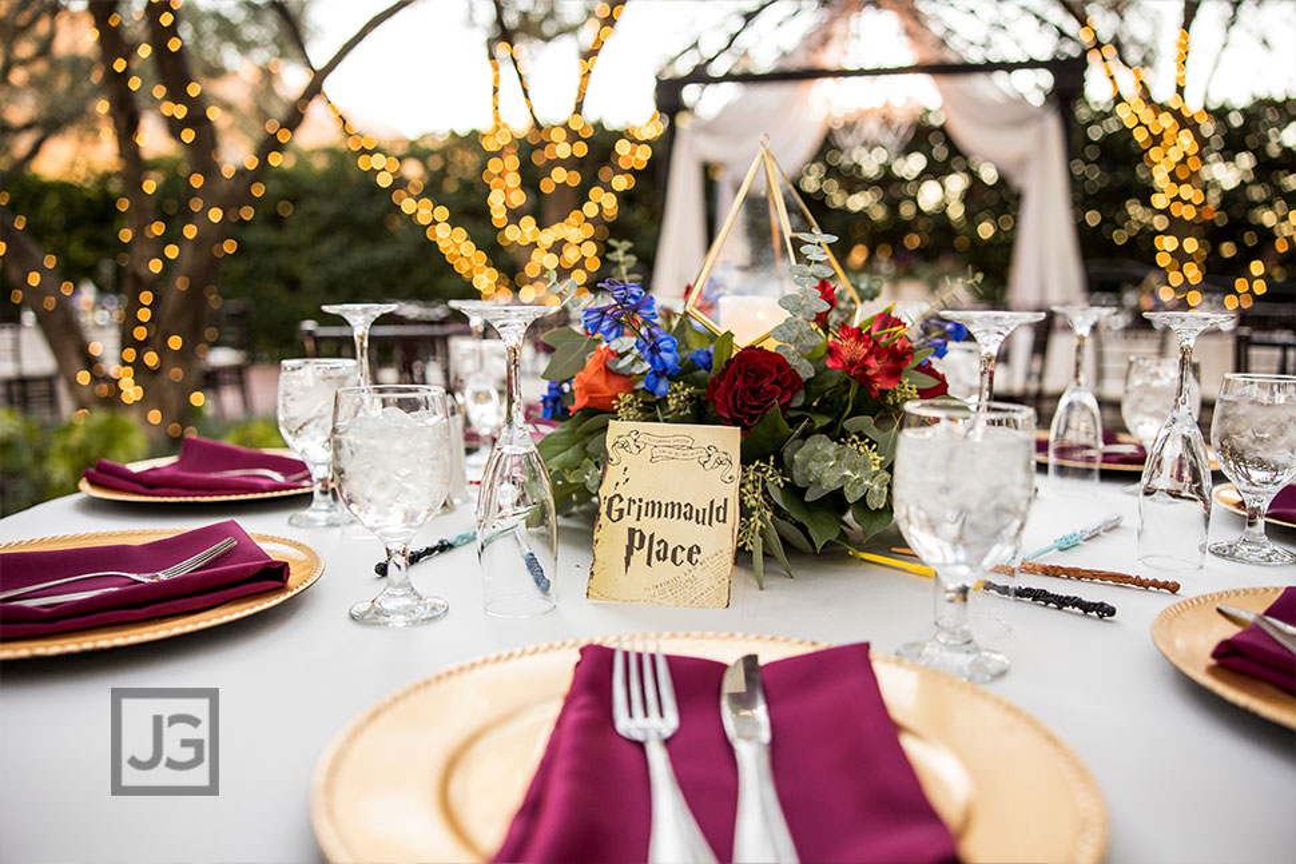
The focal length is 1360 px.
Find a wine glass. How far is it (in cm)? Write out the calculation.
Position in the image: (515, 490)
Edges: (507, 306), (520, 616)
Size in the image = sqrt((520 - 507)^2 + (616 - 306)^2) = 310 px
Real size: about 23.8 cm
Depth = focal length * real size / size in the image = 1360 * 23.8 / 310 = 104.4 cm
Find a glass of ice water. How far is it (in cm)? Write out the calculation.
Position in the image: (962, 514)
Edges: (951, 672), (967, 407)
Size in the image = sqrt((967 - 951)^2 + (672 - 407)^2) = 265 px
Real size: about 16.7 cm
Depth = focal length * real size / size in the image = 1360 * 16.7 / 265 = 85.7 cm
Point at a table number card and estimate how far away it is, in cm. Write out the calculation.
Position in the image: (667, 516)
Edges: (652, 602), (682, 423)
Size in the image = sqrt((682 - 652)^2 + (602 - 423)^2) = 181 px
Real size: about 14.1 cm
Depth = focal length * real size / size in the image = 1360 * 14.1 / 181 = 105.9 cm
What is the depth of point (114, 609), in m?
0.962
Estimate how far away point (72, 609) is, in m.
0.945
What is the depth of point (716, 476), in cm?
106.6
